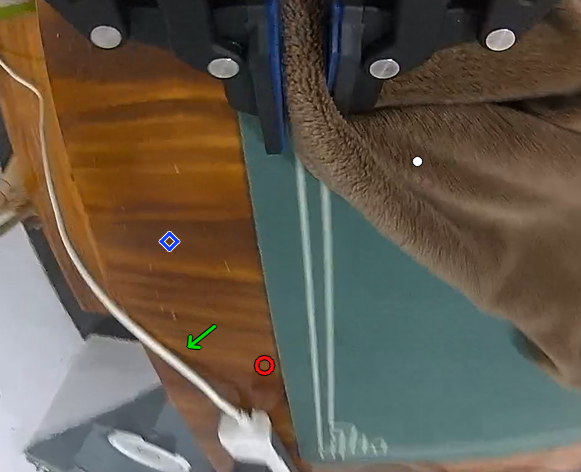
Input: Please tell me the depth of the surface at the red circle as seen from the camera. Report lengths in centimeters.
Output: 29.9 cm
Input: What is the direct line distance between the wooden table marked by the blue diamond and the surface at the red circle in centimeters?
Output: 13.5 cm
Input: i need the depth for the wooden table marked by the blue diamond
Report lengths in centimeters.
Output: 23.2 cm
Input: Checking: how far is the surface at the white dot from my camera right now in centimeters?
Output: 13.8 cm
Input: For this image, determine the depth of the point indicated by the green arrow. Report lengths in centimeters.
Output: 29.9 cm
